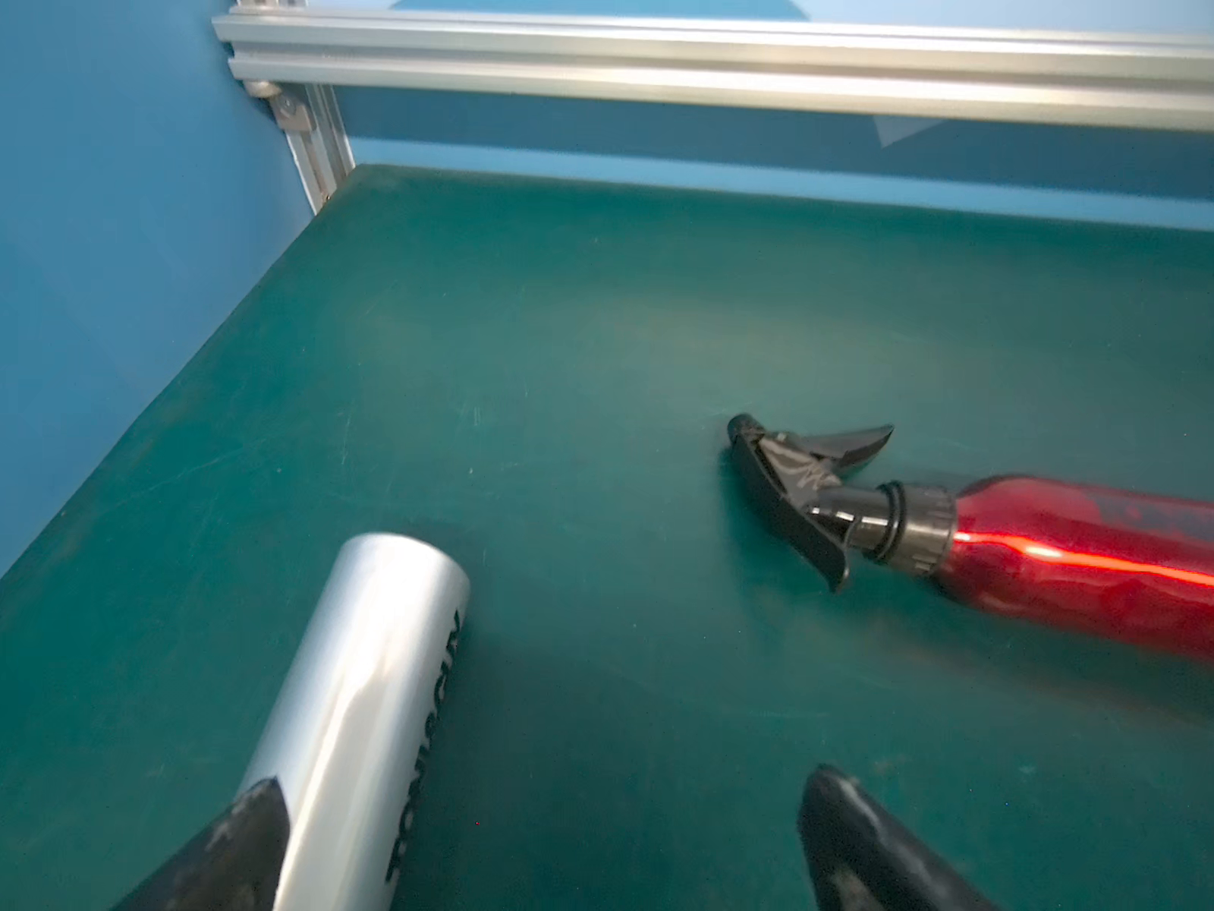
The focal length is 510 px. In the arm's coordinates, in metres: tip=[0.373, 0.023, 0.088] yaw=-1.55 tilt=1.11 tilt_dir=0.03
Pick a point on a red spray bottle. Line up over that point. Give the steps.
Red spray bottle: pixel (1086, 568)
Where the gripper would land: (543, 845)
Offset right in the image ≈ 0.168 m
Offset up in the image ≈ 0.061 m
Image right, in the arm's axes = (cos(yaw), sin(yaw)) = (cos(-1.55), sin(-1.55)) = (0.021, -1.000)
Image up, in the arm's axes = (-sin(yaw), cos(yaw)) = (1.000, 0.021)
Move = offset right · image right + offset up · image up = 0.168 · (0.021, -1.000) + 0.061 · (1.000, 0.021) = (0.065, -0.167) m
Goal = tip + move = (0.373, 0.023) + (0.065, -0.167) = (0.438, -0.144) m
Length of the move = √(0.065² + (-0.167)²) = 0.179 m
Already lined up (within 0.02 m)? 0.179 ≥ 0.02, so no
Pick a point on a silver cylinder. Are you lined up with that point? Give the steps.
Silver cylinder: pixel (360, 710)
Where the gripper would land: (543, 845)
Offset right in the image ≈ -0.048 m
Offset up in the image ≈ 0.026 m
Image right, in the arm's axes = (cos(yaw), sin(yaw)) = (cos(-1.55), sin(-1.55)) = (0.021, -1.000)
Image up, in the arm's axes = (-sin(yaw), cos(yaw)) = (1.000, 0.021)
Move = offset right · image right + offset up · image up = -0.048 · (0.021, -1.000) + 0.026 · (1.000, 0.021) = (0.025, 0.049) m
Goal = tip + move = (0.373, 0.023) + (0.025, 0.049) = (0.398, 0.072) m
Length of the move = √(0.025² + 0.049²) = 0.055 m
Lined up (within 0.02 m)? 0.055 ≥ 0.02, so no
